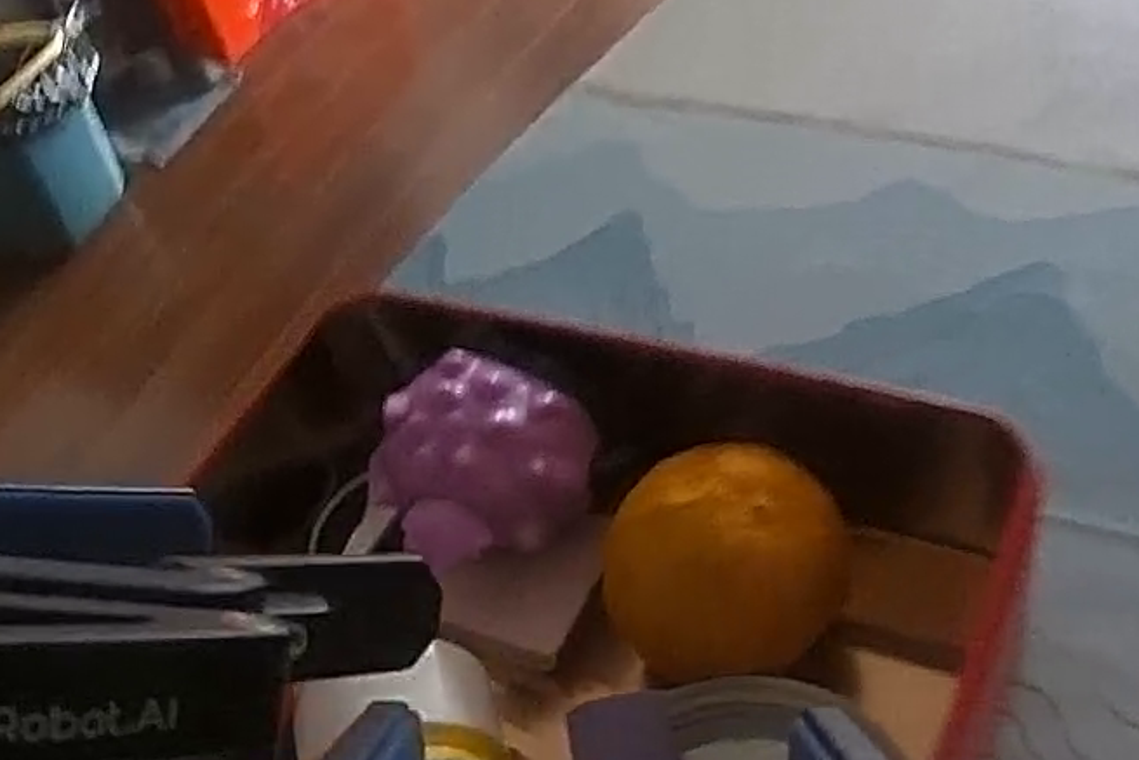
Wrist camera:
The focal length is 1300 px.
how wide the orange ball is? About 51 millimeters.
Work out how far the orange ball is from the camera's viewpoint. The camera is 255 millimeters from the orange ball.
